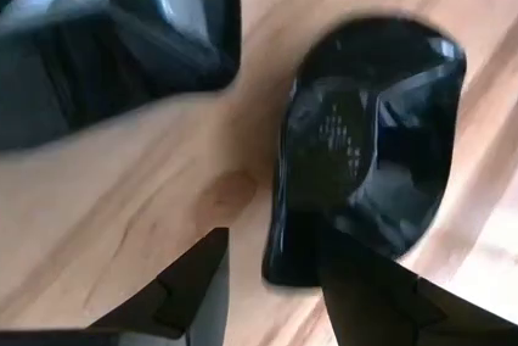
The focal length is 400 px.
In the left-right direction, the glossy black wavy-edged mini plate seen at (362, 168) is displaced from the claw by 25 millimeters to the right.
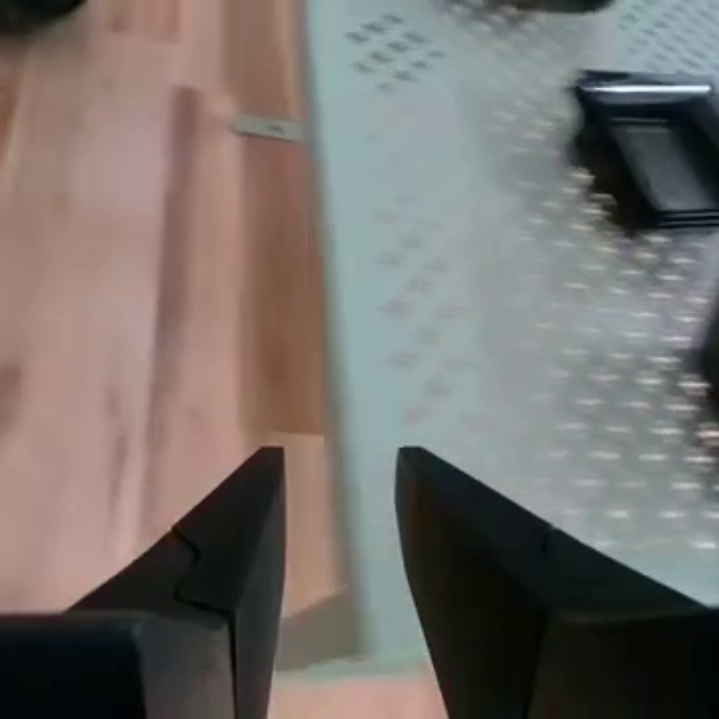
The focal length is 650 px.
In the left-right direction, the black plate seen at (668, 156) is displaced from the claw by 118 millimeters to the right.
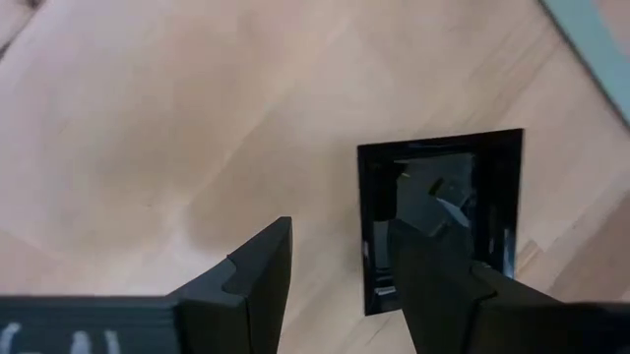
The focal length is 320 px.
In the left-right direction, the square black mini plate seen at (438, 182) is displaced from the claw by 36 millimeters to the right.
